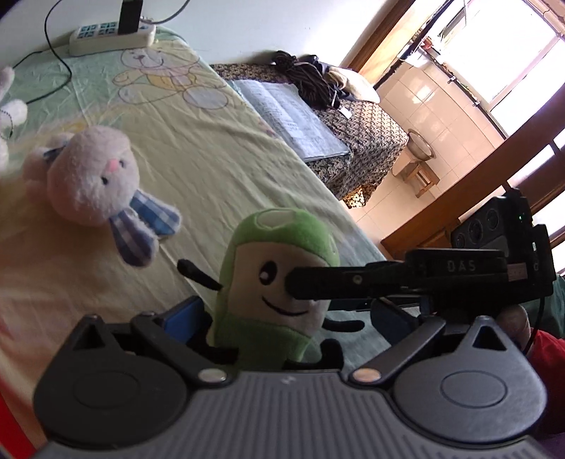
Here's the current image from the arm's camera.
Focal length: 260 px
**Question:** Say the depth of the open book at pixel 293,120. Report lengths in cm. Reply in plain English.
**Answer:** Looking through the camera, the open book at pixel 293,120 is about 58.8 centimetres away.

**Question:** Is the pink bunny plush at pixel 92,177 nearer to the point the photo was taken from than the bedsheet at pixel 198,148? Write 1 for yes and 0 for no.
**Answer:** 1

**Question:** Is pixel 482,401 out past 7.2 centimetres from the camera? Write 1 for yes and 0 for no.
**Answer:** 0

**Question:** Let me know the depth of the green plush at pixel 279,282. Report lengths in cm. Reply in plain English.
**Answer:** The distance from the camera to the green plush at pixel 279,282 comes out to 14.3 centimetres.

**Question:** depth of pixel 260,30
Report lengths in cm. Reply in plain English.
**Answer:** The z-distance from the camera to pixel 260,30 is 59.4 centimetres.

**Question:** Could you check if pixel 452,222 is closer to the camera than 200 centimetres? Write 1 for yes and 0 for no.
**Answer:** 1

